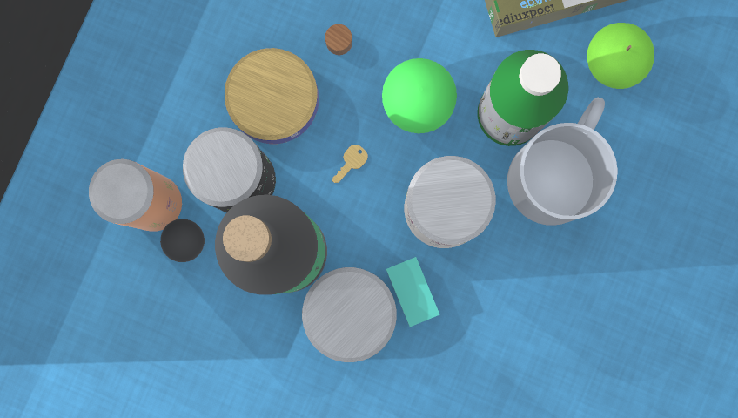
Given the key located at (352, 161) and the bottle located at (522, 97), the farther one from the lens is the key.
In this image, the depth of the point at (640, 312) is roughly 987 millimetres.
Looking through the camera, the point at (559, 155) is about 994 millimetres away.
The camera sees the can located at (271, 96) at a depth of 969 millimetres.
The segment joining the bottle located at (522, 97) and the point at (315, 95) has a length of 217 millimetres.
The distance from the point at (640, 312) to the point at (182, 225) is 427 millimetres.
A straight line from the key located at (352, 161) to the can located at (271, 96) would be 97 millimetres long.
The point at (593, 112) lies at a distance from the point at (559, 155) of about 83 millimetres.
